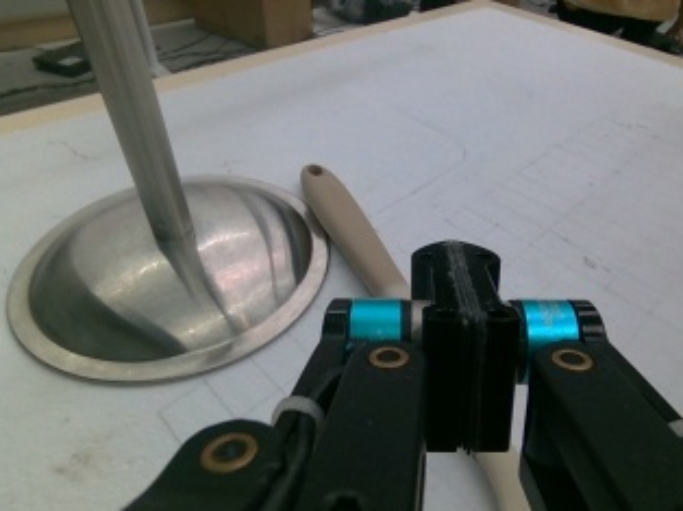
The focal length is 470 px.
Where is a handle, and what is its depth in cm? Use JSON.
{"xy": [344, 222], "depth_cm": 25.0}
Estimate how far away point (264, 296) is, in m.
0.225
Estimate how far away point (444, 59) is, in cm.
47.8
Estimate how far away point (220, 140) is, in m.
0.332
